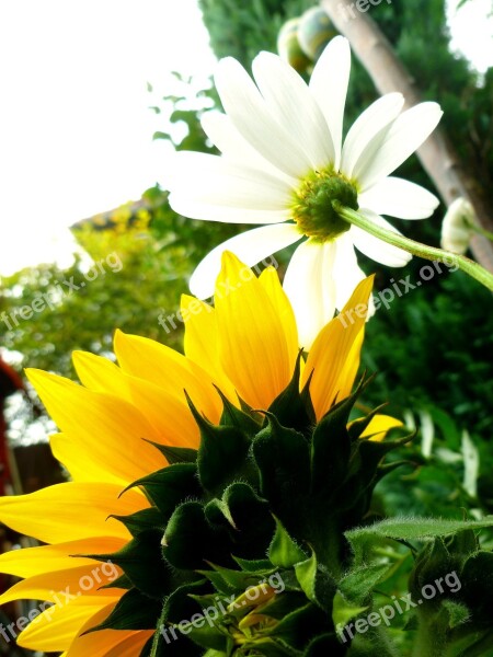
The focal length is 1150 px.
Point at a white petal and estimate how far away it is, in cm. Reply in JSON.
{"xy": [333, 88], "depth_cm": 27.1}
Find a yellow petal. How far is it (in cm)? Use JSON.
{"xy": [251, 335], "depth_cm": 25.5}
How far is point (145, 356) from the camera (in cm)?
26.5
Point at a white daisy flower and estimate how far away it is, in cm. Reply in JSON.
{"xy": [302, 176], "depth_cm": 28.2}
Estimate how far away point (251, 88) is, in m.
0.27
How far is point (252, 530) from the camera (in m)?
0.23
